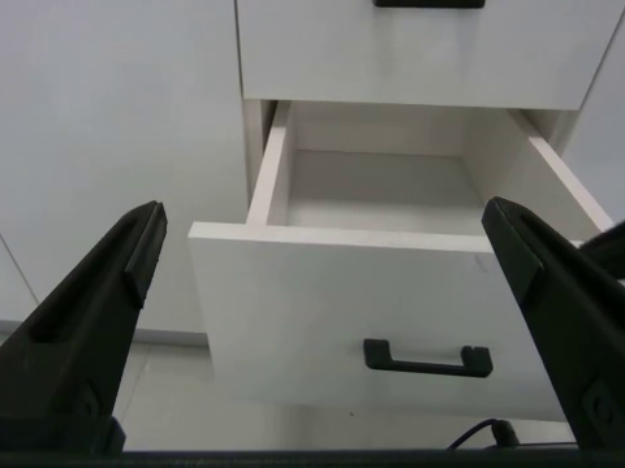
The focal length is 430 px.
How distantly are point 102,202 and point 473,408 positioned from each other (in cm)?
50.4

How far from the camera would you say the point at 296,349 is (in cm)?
35.4

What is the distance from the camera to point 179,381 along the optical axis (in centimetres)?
74.5

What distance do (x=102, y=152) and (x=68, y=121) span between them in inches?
1.97

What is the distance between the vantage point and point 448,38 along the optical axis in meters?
0.45

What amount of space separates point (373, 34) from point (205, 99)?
0.19 metres

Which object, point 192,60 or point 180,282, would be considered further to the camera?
point 180,282

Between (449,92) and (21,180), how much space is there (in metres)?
0.54

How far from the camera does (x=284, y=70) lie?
46.6cm

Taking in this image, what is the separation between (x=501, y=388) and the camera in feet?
1.23

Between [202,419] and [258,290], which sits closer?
[258,290]

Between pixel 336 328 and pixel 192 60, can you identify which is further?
pixel 192 60

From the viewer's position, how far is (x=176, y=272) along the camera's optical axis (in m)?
0.64

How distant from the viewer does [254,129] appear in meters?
0.51

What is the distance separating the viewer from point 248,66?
465 millimetres

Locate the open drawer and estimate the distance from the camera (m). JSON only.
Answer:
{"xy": [404, 306], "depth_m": 0.316}

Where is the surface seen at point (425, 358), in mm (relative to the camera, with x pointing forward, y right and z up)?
(353, 92, -102)

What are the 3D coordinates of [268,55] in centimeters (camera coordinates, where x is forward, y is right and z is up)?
(45.7, -4.6, 18.8)
